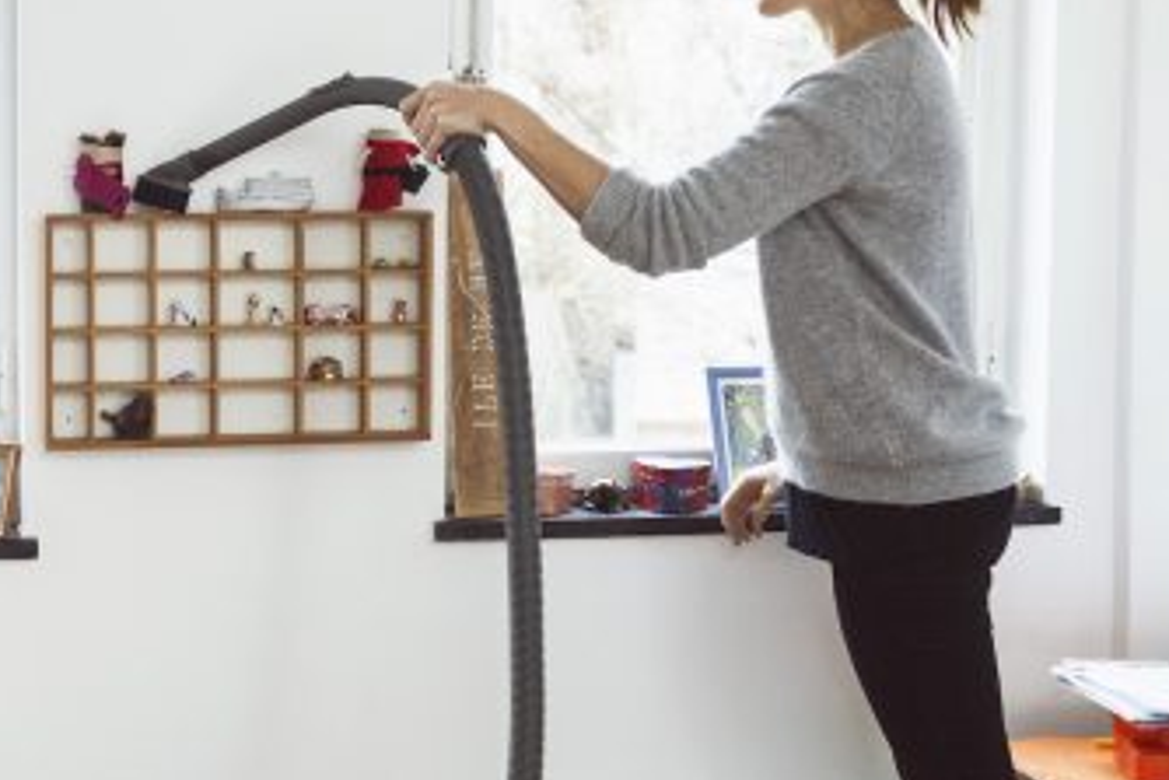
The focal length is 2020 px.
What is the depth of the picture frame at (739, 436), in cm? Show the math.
Edges: (716, 365), (727, 491)
Real size ≈ 16.6 cm
Size in pixels = √((727 − 716)² + (491 − 365)²) = 126 px
Depth = focal length × real size / size in pixels = 2020 × 16.6 / 126 = 266.1 cm
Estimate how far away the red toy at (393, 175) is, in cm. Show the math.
Edges: (388, 129), (388, 211)
Real size ≈ 10.1 cm
Size in pixels = 211 − 129 = 82 px
Depth = focal length × real size / size in pixels = 2020 × 10.1 / 82 = 248.8 cm
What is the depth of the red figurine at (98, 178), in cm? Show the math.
Edges: (108, 130), (108, 216)
Real size ≈ 10.2 cm
Size in pixels = 216 − 130 = 86 px
Depth = focal length × real size / size in pixels = 2020 × 10.2 / 86 = 239.6 cm
